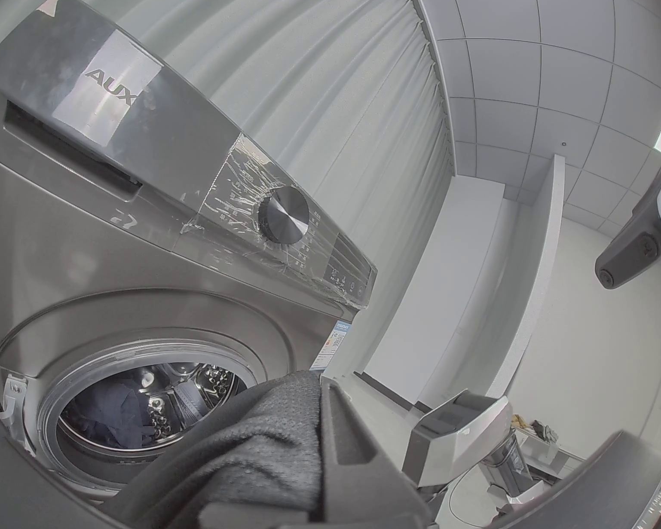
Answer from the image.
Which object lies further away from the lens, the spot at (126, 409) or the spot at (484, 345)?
The spot at (484, 345).
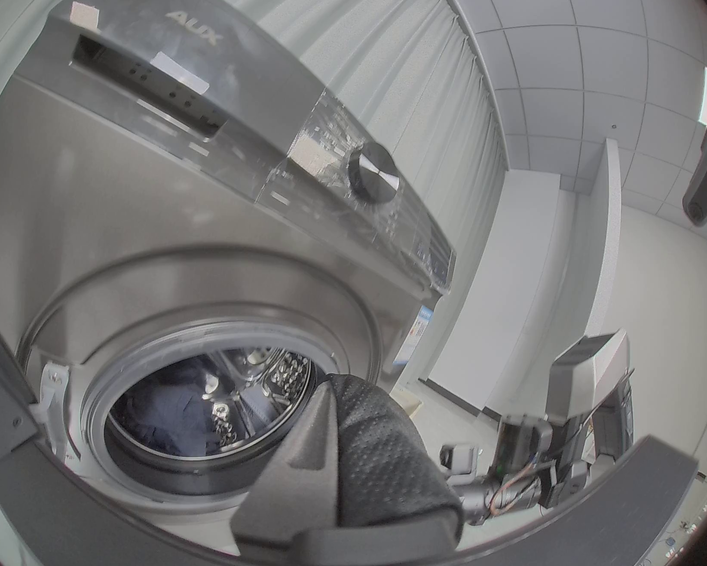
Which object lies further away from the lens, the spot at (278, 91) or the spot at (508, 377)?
The spot at (508, 377).
